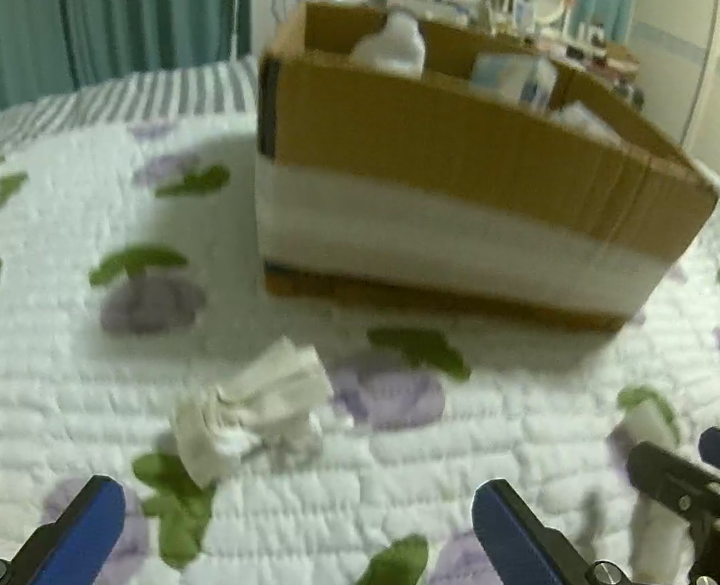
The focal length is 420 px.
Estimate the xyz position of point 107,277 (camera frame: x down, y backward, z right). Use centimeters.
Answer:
(-1.1, -18.2, -12.3)

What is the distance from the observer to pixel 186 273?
7.50 inches

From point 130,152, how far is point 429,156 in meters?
0.232

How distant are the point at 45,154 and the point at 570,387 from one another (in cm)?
38.3

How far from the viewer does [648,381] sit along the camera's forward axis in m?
0.189

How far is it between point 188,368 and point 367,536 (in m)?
0.093

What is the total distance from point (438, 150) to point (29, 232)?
0.763 ft

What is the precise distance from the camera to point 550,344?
19.6cm

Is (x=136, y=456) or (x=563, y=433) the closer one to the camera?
(x=136, y=456)

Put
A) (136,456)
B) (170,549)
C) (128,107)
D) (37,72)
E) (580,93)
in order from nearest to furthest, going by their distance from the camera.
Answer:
(170,549)
(136,456)
(580,93)
(128,107)
(37,72)

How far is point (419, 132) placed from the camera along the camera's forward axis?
0.130 meters

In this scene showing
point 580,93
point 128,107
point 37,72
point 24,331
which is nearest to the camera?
point 24,331

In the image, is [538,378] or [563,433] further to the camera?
[538,378]

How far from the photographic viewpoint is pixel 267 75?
120mm

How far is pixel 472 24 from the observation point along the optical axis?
183.6cm

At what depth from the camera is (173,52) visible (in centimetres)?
166.2

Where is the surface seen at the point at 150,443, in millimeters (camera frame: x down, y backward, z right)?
(52, -129, -74)

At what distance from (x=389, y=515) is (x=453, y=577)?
1.22 inches

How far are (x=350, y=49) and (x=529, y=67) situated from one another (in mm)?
121

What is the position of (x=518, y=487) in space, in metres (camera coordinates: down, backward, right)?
(0.069, -0.138, 0.062)

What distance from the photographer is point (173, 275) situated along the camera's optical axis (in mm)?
188

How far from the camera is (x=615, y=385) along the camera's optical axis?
0.185 m
